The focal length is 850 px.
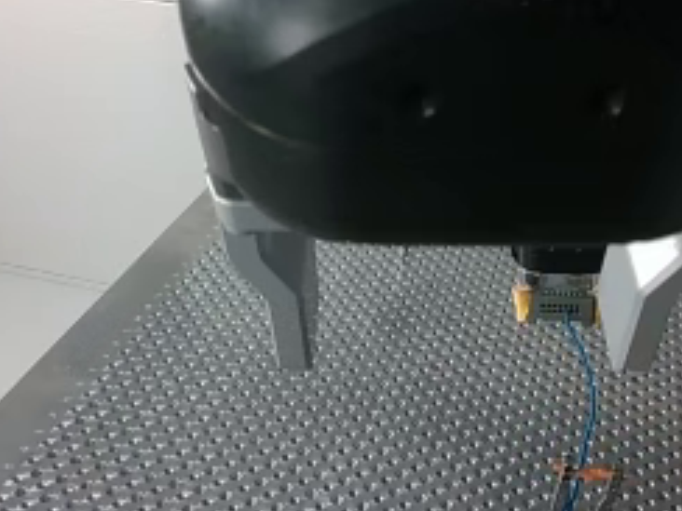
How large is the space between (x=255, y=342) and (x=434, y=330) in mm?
170

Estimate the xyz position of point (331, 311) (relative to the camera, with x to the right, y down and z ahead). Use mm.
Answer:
(-10, 55, 833)

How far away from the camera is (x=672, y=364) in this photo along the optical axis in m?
0.778

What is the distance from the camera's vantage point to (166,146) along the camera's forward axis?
1.768m

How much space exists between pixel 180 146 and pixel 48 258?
1.640 ft

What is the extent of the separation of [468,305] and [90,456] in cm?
38.6

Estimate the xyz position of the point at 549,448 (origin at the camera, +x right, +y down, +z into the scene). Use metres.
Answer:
(0.171, 0.158, 0.679)

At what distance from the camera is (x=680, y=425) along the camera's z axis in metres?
0.705

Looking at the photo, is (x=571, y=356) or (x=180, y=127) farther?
(x=180, y=127)

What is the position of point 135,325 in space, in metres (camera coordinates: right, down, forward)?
(-0.190, 0.065, 0.801)

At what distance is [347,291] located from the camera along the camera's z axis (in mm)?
862

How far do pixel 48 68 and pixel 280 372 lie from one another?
121.7 cm

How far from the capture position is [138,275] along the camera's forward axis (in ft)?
2.856

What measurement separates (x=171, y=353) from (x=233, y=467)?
0.155 metres

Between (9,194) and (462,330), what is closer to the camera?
(462,330)

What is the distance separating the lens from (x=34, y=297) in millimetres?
2028

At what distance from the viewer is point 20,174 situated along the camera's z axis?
75.44 inches

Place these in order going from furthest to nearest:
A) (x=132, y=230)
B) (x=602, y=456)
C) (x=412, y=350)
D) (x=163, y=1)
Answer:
(x=132, y=230) → (x=163, y=1) → (x=412, y=350) → (x=602, y=456)

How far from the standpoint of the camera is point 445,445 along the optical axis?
67.8 cm

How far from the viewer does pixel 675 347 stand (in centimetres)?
80.0

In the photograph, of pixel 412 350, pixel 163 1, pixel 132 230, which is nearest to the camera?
pixel 412 350

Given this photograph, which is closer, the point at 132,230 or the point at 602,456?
the point at 602,456

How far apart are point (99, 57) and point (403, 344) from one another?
1.146 m
